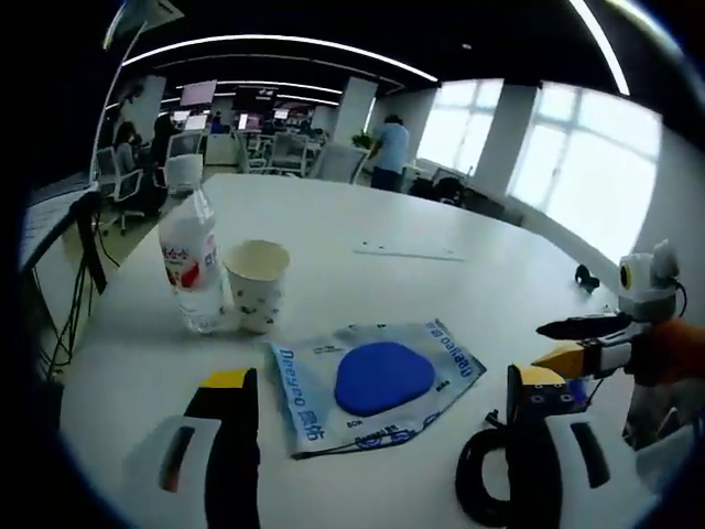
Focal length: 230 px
which of pixel <343, 370> and pixel <391, 140> does the camera see from farther away
Pixel <391, 140>
Checking: how far is pixel <527, 330> from my camera right now? Roughly is fine. Spell it out.
Thirty-seven centimetres
What's the camera depth reading for pixel <405, 143>? Roughly is fine. Spell it out.
Two hundred seventy-seven centimetres
